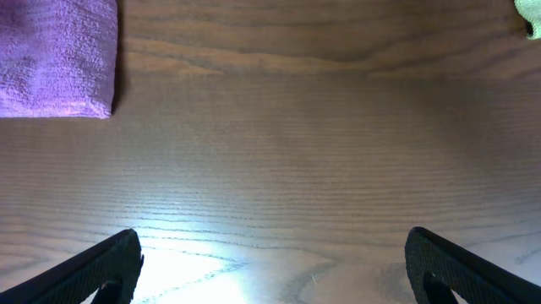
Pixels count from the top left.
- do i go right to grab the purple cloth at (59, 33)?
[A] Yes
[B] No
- [B] No
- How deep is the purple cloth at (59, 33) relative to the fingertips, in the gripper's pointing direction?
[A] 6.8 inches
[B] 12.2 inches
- [A] 6.8 inches
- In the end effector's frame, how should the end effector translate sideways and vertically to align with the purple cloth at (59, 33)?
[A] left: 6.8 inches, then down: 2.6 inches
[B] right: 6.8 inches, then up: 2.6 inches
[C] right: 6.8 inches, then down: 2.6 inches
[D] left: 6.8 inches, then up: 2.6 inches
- [D] left: 6.8 inches, then up: 2.6 inches
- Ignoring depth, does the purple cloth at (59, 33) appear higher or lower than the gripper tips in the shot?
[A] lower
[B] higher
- [B] higher
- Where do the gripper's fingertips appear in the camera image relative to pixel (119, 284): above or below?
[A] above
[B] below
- [A] above
